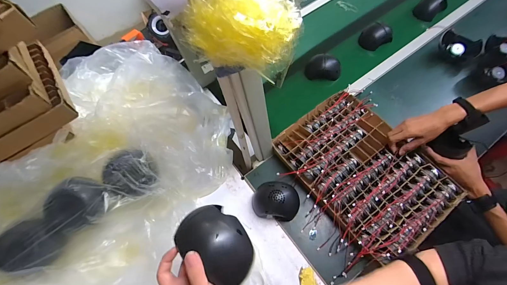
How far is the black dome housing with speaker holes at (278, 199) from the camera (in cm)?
66.9
